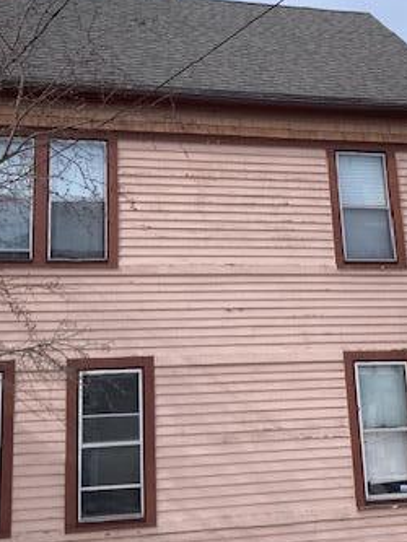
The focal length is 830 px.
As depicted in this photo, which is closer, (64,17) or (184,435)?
(184,435)

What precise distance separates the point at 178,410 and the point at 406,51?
733cm

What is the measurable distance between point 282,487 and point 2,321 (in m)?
3.94

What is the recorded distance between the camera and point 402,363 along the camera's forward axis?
1104 cm

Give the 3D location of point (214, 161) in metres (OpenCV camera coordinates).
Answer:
(0.14, -1.47, 11.17)

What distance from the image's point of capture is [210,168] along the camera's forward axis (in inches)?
438

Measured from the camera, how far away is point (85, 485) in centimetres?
993

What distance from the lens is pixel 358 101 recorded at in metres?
11.4

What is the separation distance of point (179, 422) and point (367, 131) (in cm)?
482

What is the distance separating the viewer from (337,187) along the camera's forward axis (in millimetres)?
11485

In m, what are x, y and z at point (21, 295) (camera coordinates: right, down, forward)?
(-2.16, 0.28, 10.17)

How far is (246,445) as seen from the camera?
10399 mm

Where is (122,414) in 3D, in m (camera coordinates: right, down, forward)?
(-0.96, 1.70, 10.22)

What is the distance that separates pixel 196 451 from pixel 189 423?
34cm

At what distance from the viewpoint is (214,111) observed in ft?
36.8

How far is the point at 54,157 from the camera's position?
32.9 feet

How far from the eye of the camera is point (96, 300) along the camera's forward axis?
34.0ft

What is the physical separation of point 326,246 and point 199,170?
6.55ft

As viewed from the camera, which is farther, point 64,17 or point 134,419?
point 64,17

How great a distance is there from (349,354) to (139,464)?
9.84 feet
